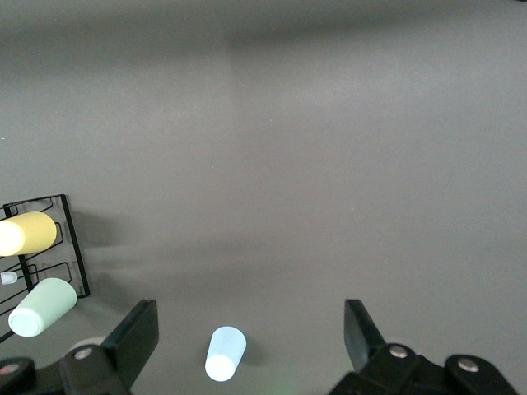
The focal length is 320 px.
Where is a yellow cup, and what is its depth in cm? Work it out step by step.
Location: (30, 232)
Opposite edges: (24, 213), (29, 252)
Span in pixels = √((29 - 24)² + (252 - 213)²) = 39 px
True span ≈ 7.0 cm
Distance from the camera = focal length × true span / span in pixels = 320 × 7.0 / 39 = 57.4 cm
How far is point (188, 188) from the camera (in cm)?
62.5
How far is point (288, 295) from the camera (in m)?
0.650
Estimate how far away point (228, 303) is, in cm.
66.6
